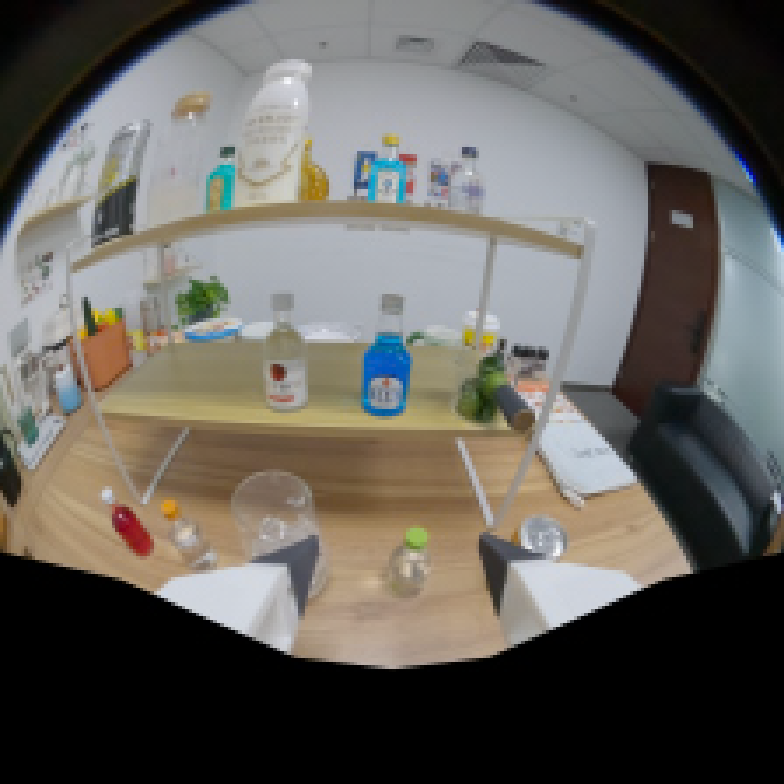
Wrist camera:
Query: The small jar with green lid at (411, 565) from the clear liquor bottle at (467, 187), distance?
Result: 362 mm
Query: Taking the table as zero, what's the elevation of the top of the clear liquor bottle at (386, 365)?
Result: 251 mm
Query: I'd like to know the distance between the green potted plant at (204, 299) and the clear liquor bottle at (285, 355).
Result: 1350 mm
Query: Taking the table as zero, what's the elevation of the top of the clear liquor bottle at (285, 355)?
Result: 252 mm
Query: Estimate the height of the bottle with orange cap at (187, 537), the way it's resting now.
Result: 98 mm
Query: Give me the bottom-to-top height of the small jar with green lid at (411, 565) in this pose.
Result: 102 mm
